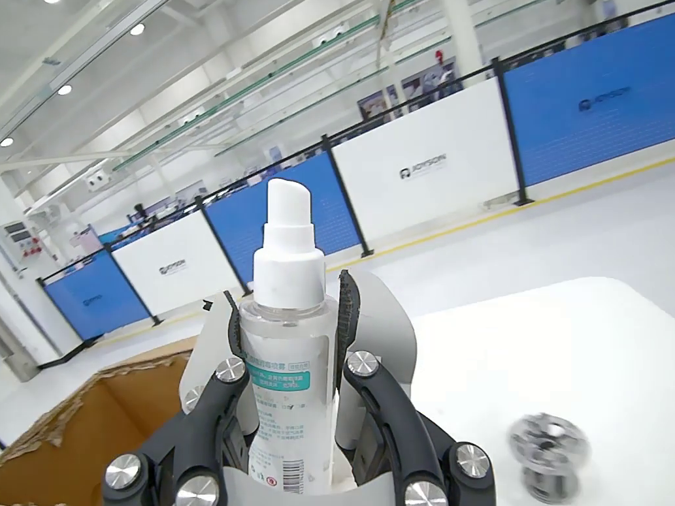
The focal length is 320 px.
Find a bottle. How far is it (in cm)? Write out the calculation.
Pixel: (290, 319)
Edges: (241, 335), (334, 337)
Span in pixels = √((334 − 241)² + (337 − 335)²) = 93 px
Actual span ≈ 3.2 cm
Distance = focal length × actual span ÷ span in pixels = 320 × 3.2 ÷ 93 = 11.0 cm
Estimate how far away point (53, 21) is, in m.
3.181
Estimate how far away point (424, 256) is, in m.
2.528
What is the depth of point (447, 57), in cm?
377.1
